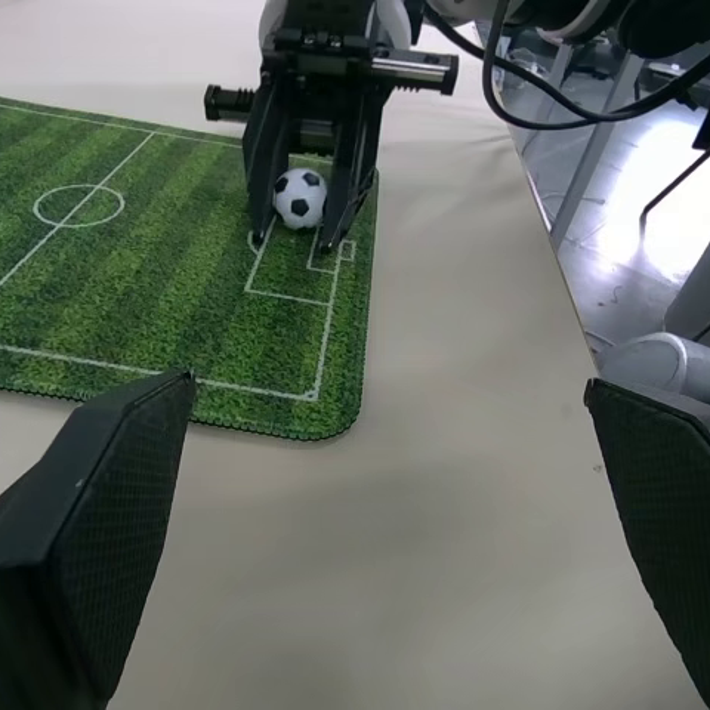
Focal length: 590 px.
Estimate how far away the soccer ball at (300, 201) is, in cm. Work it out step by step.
True size ~ 2.3 cm
Edges: (300, 169), (300, 228)
Size in pixels = 228 - 169 = 59 px
Depth = focal length * true size / size in pixels = 590 * 2.3 / 59 = 23.0 cm
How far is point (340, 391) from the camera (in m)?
0.17
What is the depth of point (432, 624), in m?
0.12
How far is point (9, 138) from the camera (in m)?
0.26
